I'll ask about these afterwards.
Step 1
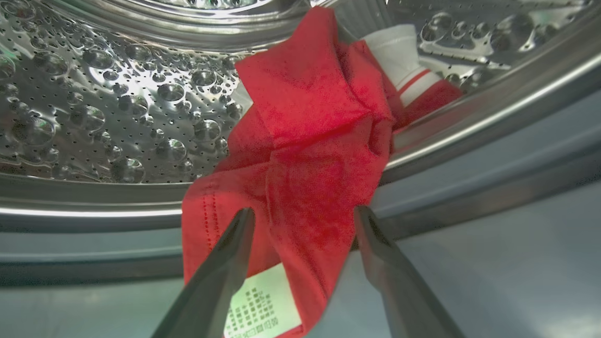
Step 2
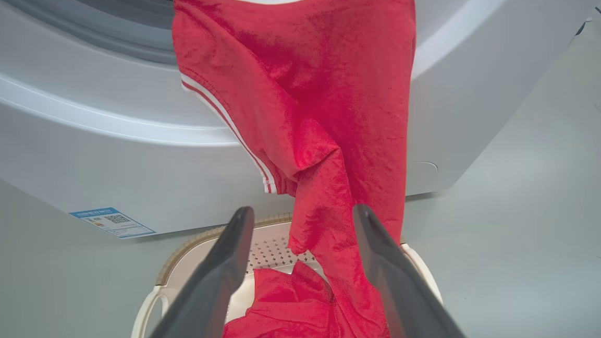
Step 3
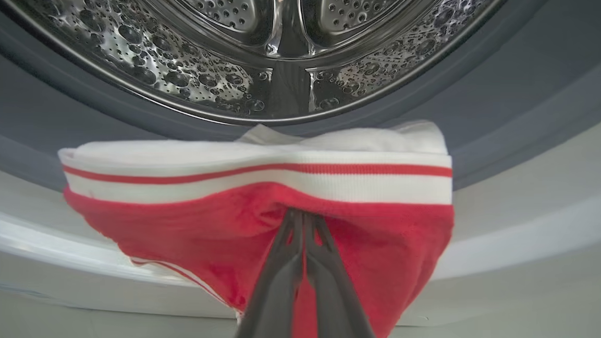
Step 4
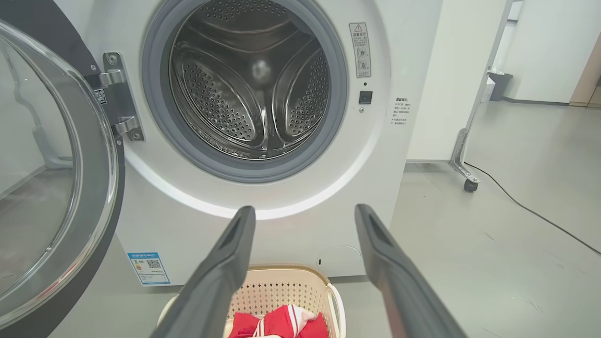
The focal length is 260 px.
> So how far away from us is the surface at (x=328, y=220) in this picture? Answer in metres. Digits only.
0.54
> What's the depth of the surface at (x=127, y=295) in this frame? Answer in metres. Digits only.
0.58
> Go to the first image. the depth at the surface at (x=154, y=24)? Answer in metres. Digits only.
0.30
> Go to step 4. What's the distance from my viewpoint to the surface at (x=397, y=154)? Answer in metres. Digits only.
0.46
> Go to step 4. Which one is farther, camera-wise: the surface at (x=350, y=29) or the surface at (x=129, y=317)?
surface at (x=129, y=317)
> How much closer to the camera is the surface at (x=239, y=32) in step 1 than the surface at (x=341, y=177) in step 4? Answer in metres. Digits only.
0.18
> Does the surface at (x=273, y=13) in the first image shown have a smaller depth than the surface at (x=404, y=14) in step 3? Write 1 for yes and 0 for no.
1
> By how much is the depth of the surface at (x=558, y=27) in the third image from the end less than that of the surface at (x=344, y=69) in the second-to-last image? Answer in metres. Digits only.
0.21
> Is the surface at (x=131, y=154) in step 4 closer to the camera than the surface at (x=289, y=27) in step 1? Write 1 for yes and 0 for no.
0
